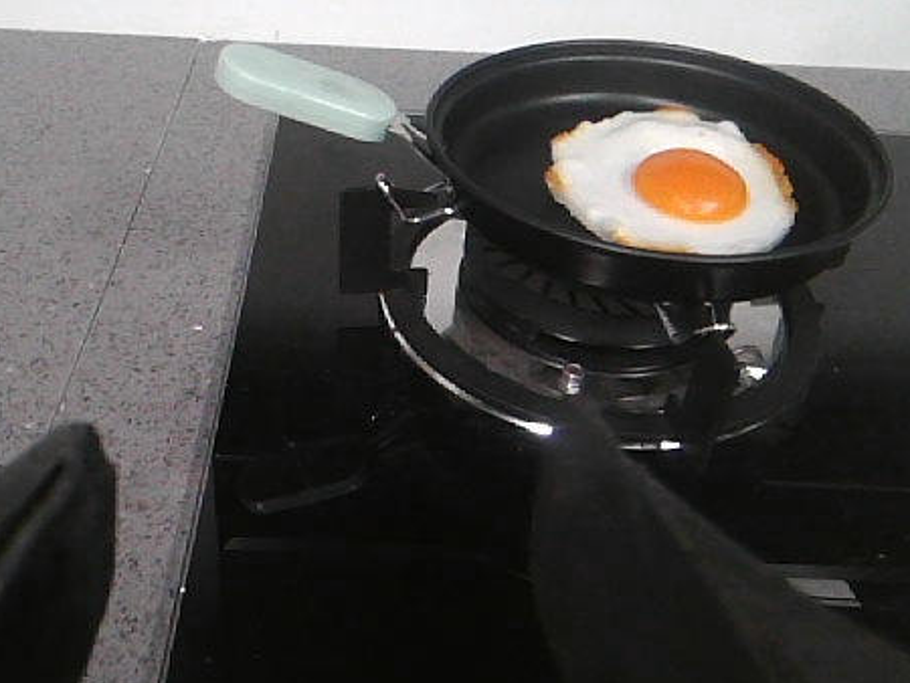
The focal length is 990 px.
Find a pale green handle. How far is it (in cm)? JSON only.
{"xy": [306, 93], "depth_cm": 34.6}
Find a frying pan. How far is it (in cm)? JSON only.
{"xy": [660, 160], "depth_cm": 36.9}
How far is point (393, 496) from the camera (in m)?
0.335
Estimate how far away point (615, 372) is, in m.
0.369
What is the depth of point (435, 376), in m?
0.374
